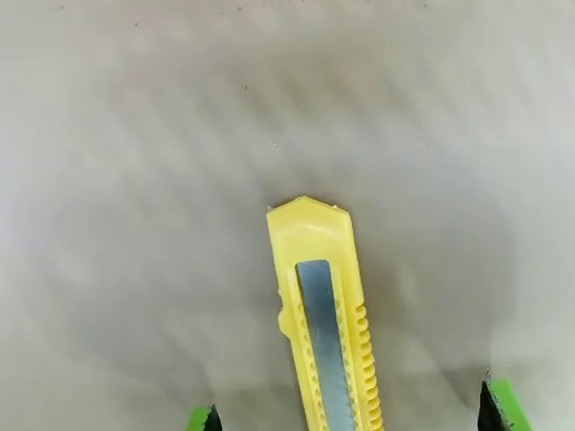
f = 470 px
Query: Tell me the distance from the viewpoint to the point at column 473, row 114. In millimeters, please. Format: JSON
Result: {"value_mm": 120}
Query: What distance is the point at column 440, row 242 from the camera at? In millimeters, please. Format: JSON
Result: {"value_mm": 128}
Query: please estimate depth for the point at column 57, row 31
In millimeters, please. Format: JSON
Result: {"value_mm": 125}
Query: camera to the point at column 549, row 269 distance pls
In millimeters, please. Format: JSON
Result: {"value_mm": 127}
